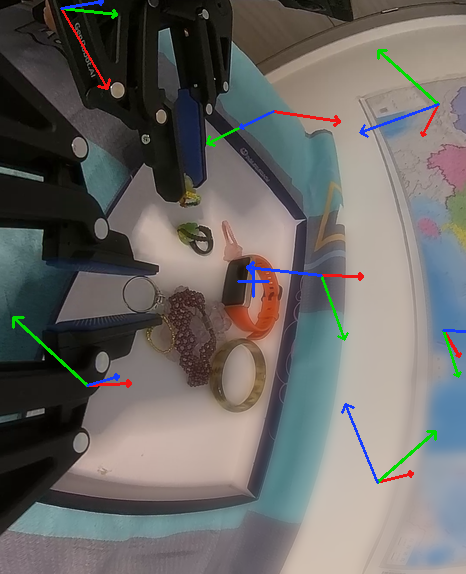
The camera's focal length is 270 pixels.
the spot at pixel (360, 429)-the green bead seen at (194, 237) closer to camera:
the green bead seen at (194, 237)
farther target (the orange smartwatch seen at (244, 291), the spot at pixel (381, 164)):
the spot at pixel (381, 164)
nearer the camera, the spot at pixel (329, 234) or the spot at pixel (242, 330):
the spot at pixel (242, 330)
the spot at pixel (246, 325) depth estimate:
21 cm
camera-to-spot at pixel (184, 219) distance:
20 cm
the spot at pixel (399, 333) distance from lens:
26 cm
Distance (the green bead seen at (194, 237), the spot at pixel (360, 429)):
25 cm
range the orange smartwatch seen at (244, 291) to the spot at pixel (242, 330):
4 cm
